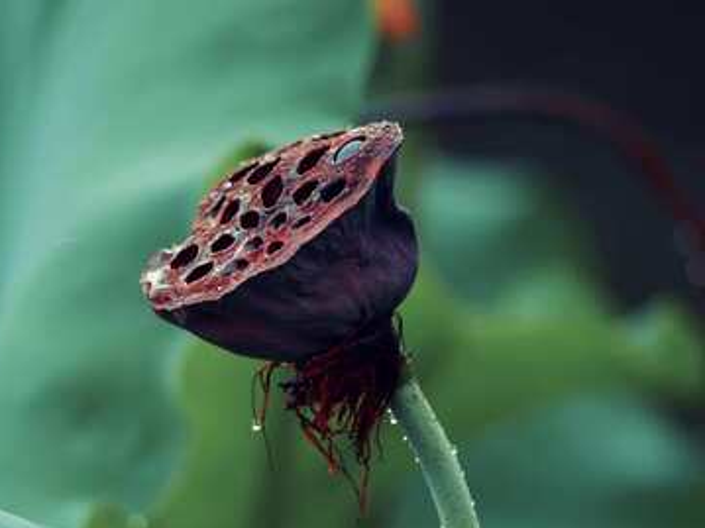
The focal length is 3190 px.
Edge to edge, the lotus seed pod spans 0.083 m.
